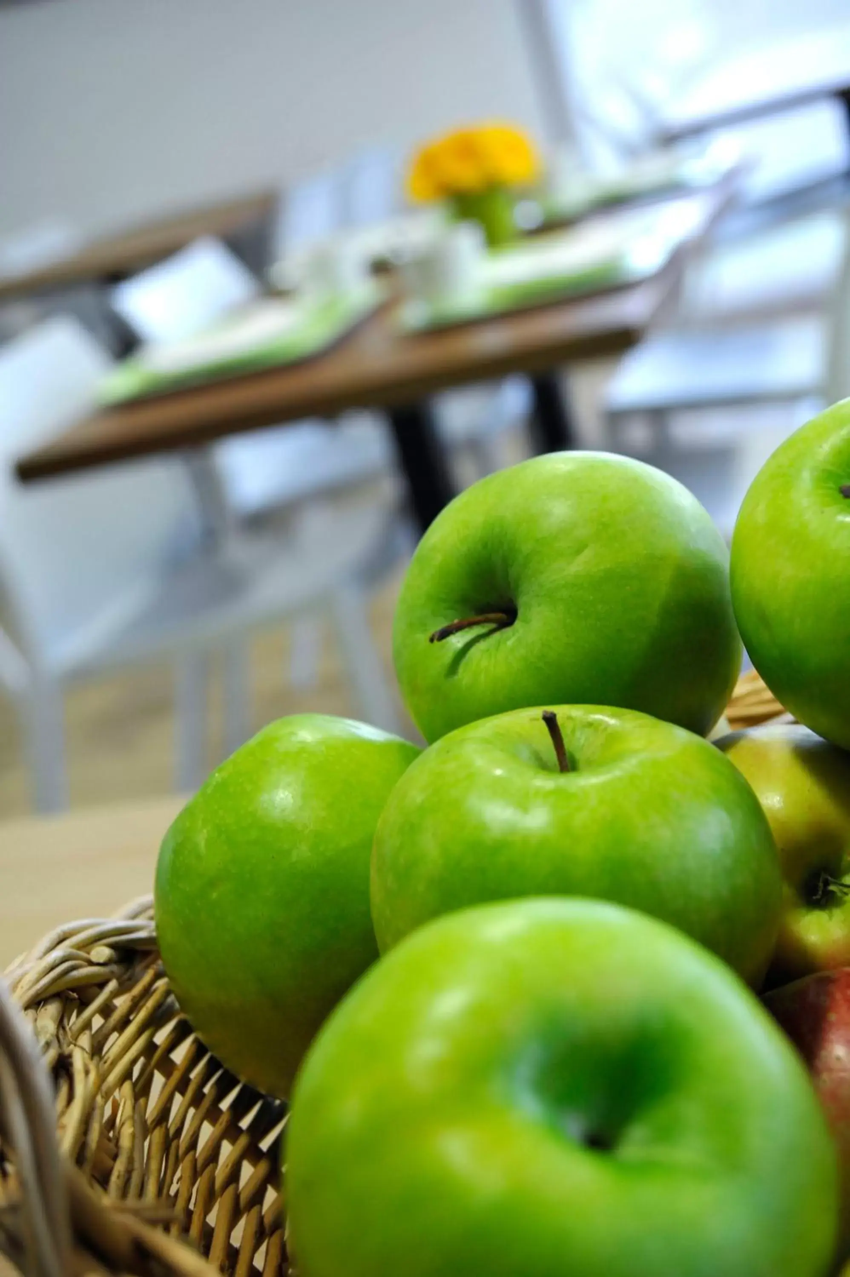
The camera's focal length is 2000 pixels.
Operator: Depth to the spot at (x=128, y=545), please. [meters] Tell me briefly.
Robot: Approximately 3.08 meters.
Operator: Given 1 meter, is the green placemat at (x=239, y=362) nearer the camera than that?
Robot: no
Operator: What is the depth value of the blurred dining table at (x=400, y=378), in meters? Tell me briefly.
Robot: That's 2.45 meters.
Operator: What's the distance from my viewpoint to the yellow flower at (x=472, y=162), in meters? Tell me briefly.
Robot: Around 3.00 meters.
Operator: distance from the green placemat at (x=239, y=362) to the yellow flower at (x=472, y=162), in meters? Tell me briefly.
Robot: 0.57 meters or so.
